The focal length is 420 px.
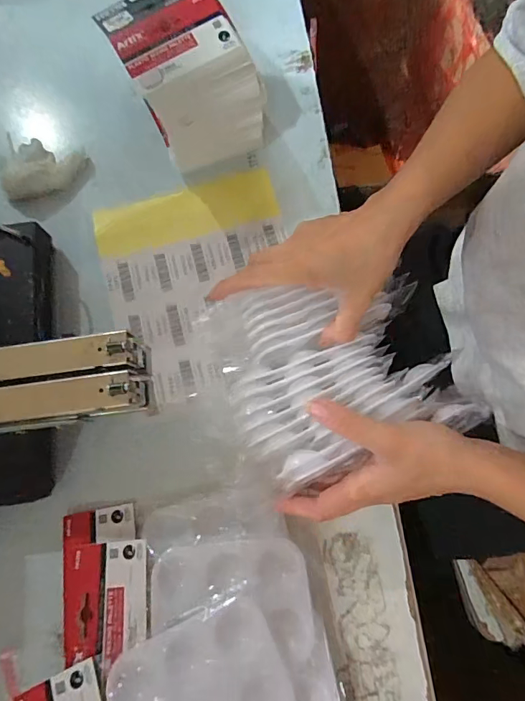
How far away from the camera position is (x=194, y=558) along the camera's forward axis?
0.355 metres

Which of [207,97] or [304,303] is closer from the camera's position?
[304,303]

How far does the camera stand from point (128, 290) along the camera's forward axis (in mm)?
424

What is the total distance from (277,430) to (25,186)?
0.373m

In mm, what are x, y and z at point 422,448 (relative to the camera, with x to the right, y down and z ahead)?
(103, 61, 296)

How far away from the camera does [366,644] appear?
1.227 ft

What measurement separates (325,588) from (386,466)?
150 millimetres

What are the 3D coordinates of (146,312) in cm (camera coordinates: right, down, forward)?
(-12.3, -4.4, 42.1)

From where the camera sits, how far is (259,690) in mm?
317

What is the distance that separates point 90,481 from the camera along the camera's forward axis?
15.42 inches

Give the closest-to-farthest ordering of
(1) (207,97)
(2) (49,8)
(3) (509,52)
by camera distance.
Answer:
(3) (509,52) < (1) (207,97) < (2) (49,8)

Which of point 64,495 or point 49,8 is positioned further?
point 49,8

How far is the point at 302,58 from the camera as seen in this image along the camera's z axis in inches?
19.16

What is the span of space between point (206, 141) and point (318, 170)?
5.08 inches

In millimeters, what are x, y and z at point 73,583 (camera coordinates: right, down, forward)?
(-159, 188, 355)

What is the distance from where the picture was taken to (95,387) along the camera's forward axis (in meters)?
0.295

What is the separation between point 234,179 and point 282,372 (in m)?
0.243

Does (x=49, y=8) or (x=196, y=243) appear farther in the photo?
(x=49, y=8)

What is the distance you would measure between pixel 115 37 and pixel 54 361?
29.0cm

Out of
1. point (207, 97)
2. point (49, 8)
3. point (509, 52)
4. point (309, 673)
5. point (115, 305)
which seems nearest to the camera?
point (509, 52)

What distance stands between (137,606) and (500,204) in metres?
0.392

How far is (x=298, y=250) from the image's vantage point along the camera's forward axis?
306mm

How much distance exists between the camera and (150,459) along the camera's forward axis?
39.7cm
